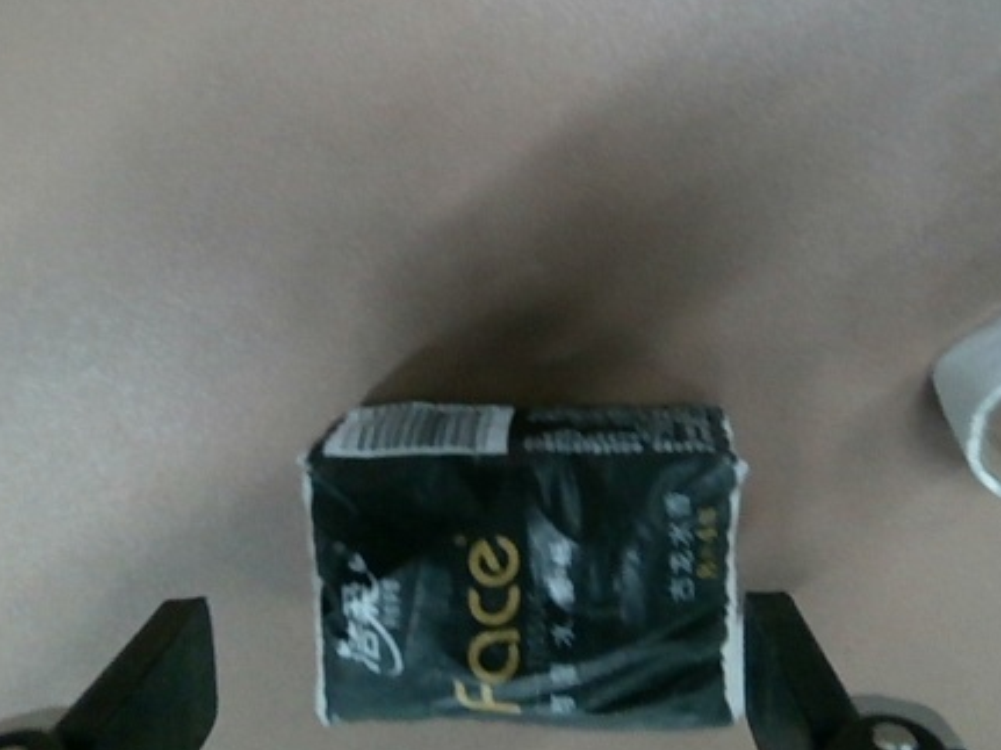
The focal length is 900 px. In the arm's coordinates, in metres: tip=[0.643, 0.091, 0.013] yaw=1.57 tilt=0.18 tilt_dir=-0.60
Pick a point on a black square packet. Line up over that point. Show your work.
Black square packet: pixel (523, 565)
Where the gripper would land: (480, 611)
Gap right in the picture ≈ 0.009 m
Gap up in the picture ≈ 0.018 m
Picture right, in the arm's axes = (cos(yaw), sin(yaw)) = (cos(1.57), sin(1.57)) = (0.001, 1.000)
Picture up, in the arm's axes = (-sin(yaw), cos(yaw)) = (-1.000, 0.001)
Move = gap right × picture right + gap up × picture up = 0.009 × (0.001, 1.000) + 0.018 × (-1.000, 0.001) = (-0.018, 0.009) m
New position = tip + move = (0.643, 0.091) + (-0.018, 0.009) = (0.625, 0.100) m
Distance to move = √((-0.018)² + 0.009²) = 0.02012 m
Lined up before the move (within 0.02 m)? 0.02012 ≥ 0.02, so no
